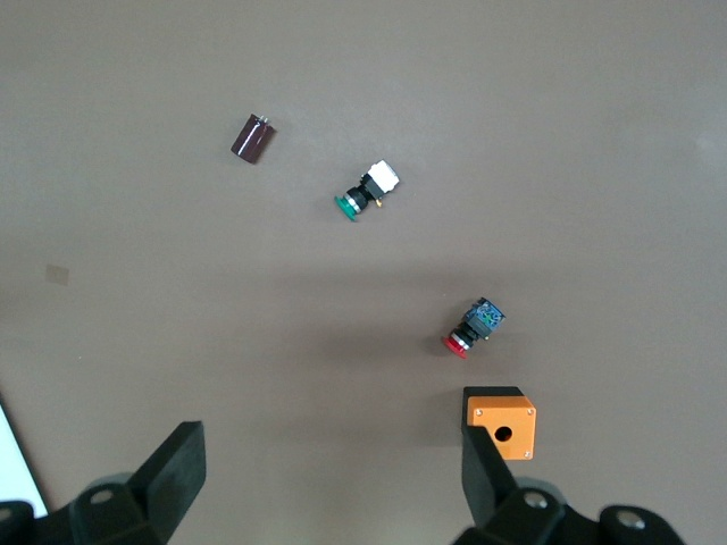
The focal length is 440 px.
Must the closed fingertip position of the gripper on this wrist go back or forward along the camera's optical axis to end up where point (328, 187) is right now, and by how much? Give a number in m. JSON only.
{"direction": "forward", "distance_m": 0.390}

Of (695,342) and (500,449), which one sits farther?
(695,342)

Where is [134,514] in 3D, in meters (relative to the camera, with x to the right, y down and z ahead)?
(-0.057, 0.059, 0.106)

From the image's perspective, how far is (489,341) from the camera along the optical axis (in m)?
0.588

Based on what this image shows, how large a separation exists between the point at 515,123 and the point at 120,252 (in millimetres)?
529

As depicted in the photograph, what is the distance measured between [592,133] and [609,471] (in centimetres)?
46.8

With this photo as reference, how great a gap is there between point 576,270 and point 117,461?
27.12 inches

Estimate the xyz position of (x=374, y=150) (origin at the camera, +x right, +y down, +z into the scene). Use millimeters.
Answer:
(10, -154, 546)

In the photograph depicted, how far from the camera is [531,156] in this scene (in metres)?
0.545

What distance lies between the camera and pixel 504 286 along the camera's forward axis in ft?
1.886

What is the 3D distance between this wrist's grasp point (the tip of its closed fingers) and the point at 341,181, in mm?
428

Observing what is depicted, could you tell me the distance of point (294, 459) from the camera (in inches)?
24.42

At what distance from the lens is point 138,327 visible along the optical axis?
58.8cm

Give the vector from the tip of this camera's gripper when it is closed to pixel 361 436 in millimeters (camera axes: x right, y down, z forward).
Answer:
(4, 167, 450)

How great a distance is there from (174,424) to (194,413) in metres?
0.034

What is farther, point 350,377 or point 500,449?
point 350,377

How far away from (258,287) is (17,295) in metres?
0.325

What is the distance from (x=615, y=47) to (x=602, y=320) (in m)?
0.340

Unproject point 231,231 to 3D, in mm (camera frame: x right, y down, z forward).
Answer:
(-174, -56, 565)

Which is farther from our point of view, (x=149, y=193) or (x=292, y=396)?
(x=292, y=396)

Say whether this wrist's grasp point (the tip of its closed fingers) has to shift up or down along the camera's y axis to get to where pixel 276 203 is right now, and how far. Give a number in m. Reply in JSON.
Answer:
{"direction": "up", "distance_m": 0.149}

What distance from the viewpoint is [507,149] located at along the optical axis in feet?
1.785

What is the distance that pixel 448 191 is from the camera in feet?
1.817

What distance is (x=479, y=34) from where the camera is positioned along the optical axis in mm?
521

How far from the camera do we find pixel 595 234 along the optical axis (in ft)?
1.843
